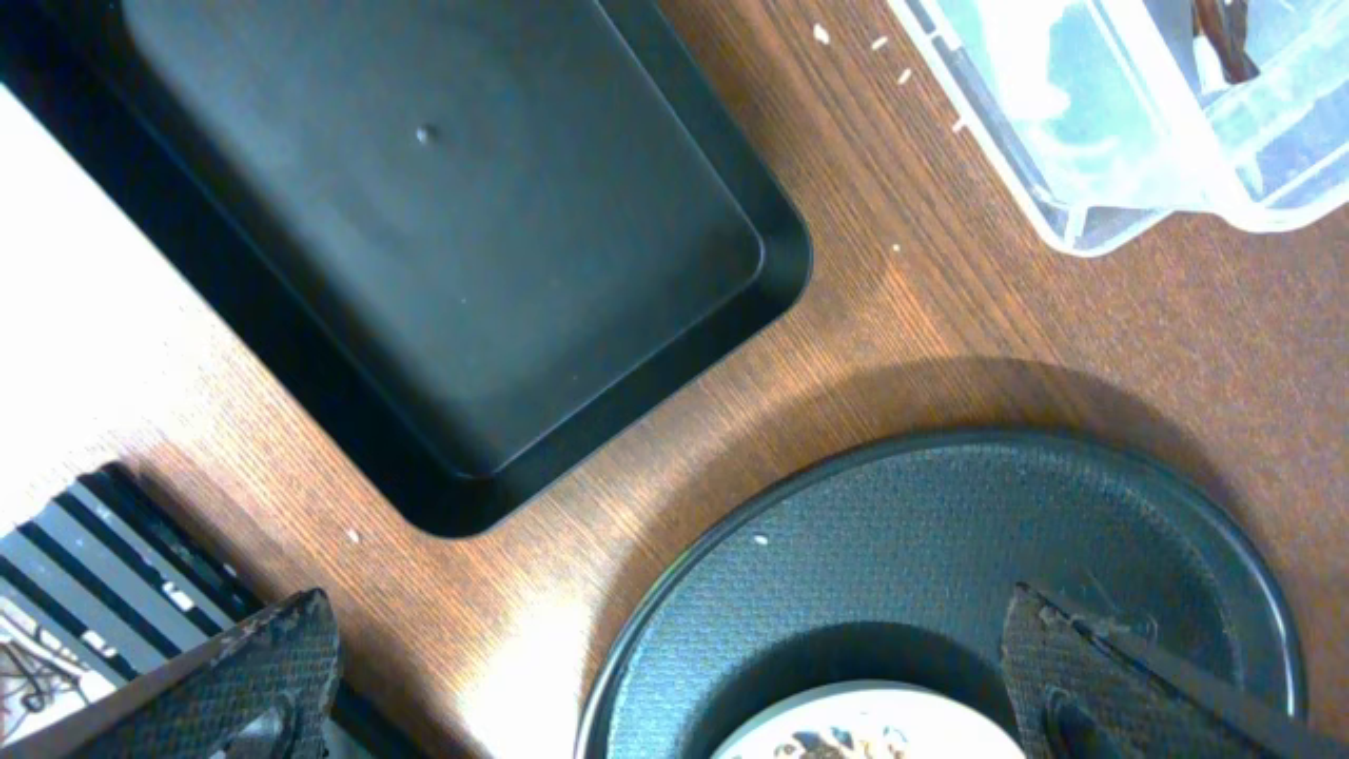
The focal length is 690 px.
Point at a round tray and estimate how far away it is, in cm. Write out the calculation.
Pixel: (846, 582)
Opposite edges: (640, 607), (1263, 565)
Size in the image = √((1263 − 640)² + (607 − 565)²) = 624 px
True size ≈ 30.3 cm
Depth = focal length × true size ÷ size in the image = 690 × 30.3 ÷ 624 = 33.5 cm
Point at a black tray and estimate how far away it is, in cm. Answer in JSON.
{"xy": [452, 188], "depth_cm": 27.8}
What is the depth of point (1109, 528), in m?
0.331
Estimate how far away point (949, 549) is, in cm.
32.8
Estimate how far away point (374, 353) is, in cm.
29.0
